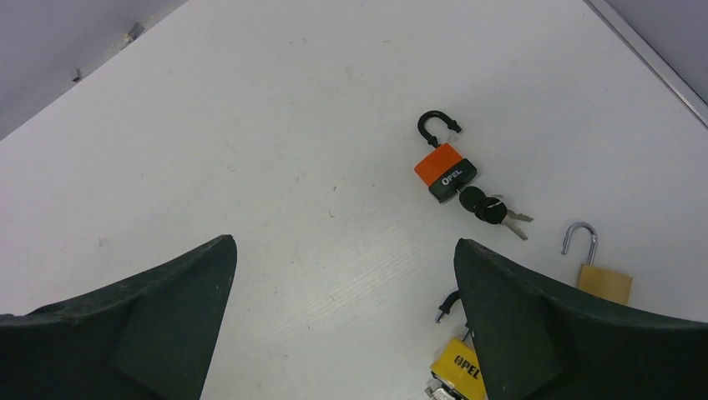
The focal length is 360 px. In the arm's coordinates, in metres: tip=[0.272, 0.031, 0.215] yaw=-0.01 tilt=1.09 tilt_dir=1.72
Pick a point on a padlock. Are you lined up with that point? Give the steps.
Padlock: at (446, 171)
Where the gripper would land if lowered vertically: (410, 258)
Gap right in the picture ≈ 0.038 m
Gap up in the picture ≈ 0.080 m
Picture right, in the arm's axes = (cos(yaw), sin(yaw)) = (cos(-0.01), sin(-0.01)) = (1.000, -0.010)
Picture up, in the arm's axes = (-sin(yaw), cos(yaw)) = (0.010, 1.000)
Move = gap right × picture right + gap up × picture up = 0.038 × (1.000, -0.010) + 0.080 × (0.010, 1.000) = (0.039, 0.080) m
Target = tip + move = (0.272, 0.031) + (0.039, 0.080) = (0.311, 0.111) m
Length of the move = √(0.039² + 0.080²) = 0.089 m
Lined up (within 0.02 m)? 0.089 ≥ 0.02, so no
